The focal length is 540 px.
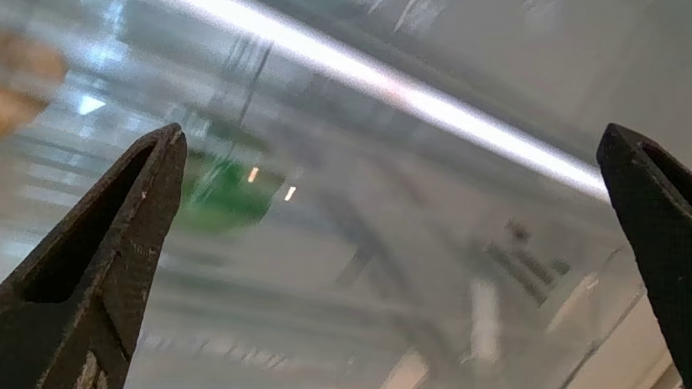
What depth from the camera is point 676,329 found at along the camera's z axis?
0.094 m

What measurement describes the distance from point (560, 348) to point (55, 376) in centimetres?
29.2

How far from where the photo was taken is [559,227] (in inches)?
10.29

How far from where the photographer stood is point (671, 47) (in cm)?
22.1

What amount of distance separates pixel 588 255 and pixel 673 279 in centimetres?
19.6

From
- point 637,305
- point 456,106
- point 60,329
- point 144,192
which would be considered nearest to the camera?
point 60,329

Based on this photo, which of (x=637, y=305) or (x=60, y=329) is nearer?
(x=60, y=329)

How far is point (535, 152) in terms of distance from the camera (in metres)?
0.228

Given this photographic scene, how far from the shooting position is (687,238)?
9.1 centimetres

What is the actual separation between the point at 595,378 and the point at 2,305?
305 millimetres

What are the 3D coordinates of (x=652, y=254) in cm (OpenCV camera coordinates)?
(5.7, 1.1, 10.1)

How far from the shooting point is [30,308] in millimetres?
73

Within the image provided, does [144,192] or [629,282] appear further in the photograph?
[629,282]

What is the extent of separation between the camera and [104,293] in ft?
0.262

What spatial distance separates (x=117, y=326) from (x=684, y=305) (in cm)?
9.3

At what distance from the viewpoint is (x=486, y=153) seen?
223 millimetres

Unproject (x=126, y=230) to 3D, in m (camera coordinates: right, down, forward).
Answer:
(-0.036, 0.006, 0.089)
